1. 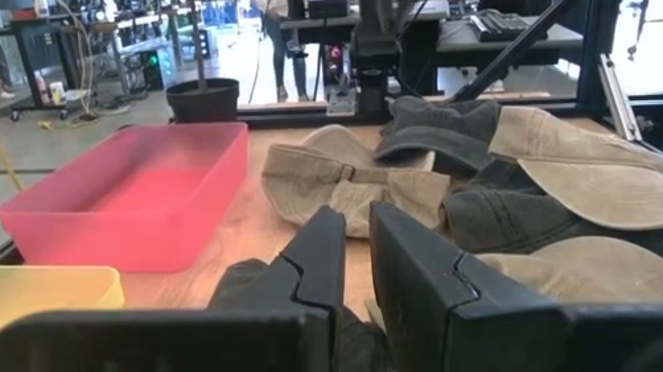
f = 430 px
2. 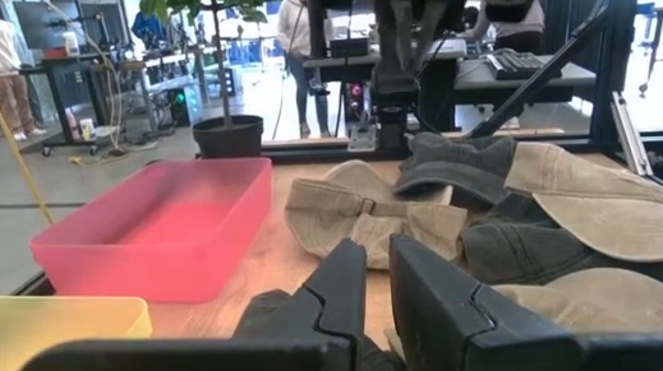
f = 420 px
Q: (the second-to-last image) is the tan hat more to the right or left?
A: right
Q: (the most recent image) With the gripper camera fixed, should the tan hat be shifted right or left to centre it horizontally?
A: left
